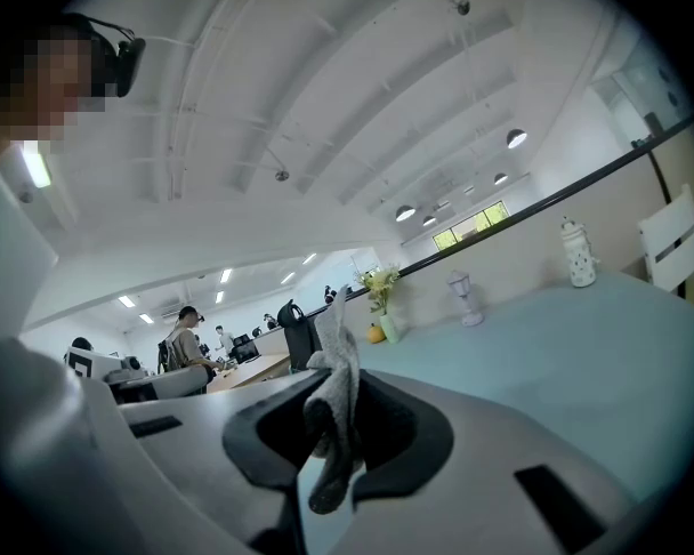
Relative to the camera, the spot at pixel (x=344, y=267) sits at a depth of 17 ft.
From where the picture was taken, the spot at pixel (x=279, y=343) is about 5 ft away.
The distance between the camera and the spot at pixel (x=296, y=278) comes out to 17 ft.
The distance between the camera and the spot at pixel (x=285, y=153) comes out to 8 ft.
Seen from the camera, the spot at pixel (x=444, y=282) lies at a depth of 2 ft.
